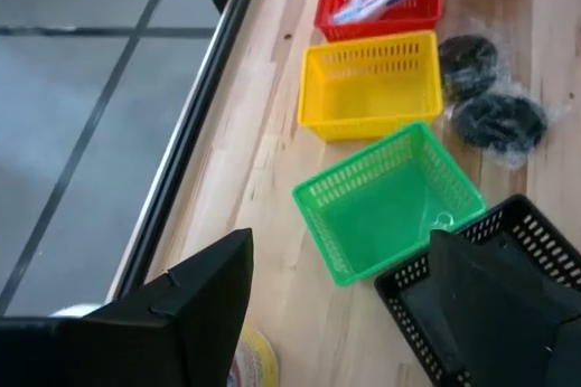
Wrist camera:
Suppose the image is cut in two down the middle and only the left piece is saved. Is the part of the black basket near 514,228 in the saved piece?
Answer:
No
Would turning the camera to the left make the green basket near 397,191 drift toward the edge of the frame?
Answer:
Yes
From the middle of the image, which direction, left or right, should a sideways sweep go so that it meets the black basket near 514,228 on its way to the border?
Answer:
Right
